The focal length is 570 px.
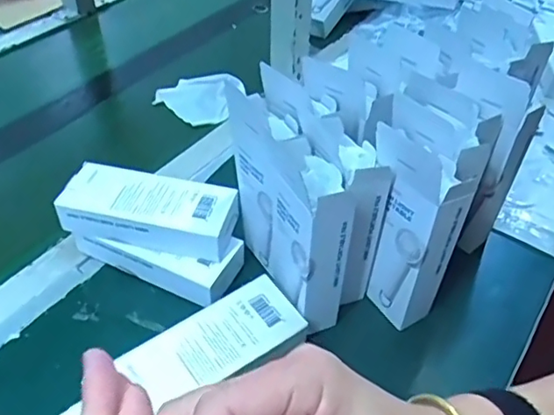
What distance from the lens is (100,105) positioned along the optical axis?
1057 mm

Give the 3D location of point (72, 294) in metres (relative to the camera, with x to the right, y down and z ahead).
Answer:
(-0.200, 0.085, 0.556)

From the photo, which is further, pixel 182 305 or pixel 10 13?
pixel 10 13

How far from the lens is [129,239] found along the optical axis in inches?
21.42

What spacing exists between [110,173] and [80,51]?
23.00 inches

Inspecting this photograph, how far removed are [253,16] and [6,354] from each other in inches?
29.03

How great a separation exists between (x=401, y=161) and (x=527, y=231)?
284 mm

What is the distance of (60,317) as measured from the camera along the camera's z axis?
0.537m

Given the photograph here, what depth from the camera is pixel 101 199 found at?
545 millimetres

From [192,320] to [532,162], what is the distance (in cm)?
49.0

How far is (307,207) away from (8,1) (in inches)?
35.18

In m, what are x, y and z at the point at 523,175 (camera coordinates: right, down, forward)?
(0.302, -0.039, 0.697)

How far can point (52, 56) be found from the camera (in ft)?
3.475

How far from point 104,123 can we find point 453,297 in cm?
73.8

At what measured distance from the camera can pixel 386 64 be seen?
1.721 ft

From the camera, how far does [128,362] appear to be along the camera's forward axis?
46.4 centimetres

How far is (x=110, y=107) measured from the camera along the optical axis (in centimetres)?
105.3

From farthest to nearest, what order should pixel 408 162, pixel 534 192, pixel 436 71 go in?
1. pixel 534 192
2. pixel 436 71
3. pixel 408 162

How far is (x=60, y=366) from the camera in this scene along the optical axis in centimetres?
51.1

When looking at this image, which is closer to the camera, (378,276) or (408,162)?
(408,162)

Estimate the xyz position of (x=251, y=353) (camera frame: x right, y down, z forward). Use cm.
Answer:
(-2.2, 12.2, 47.7)

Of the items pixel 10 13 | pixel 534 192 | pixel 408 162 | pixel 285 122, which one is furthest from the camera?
pixel 10 13

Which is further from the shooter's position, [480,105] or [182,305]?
[182,305]
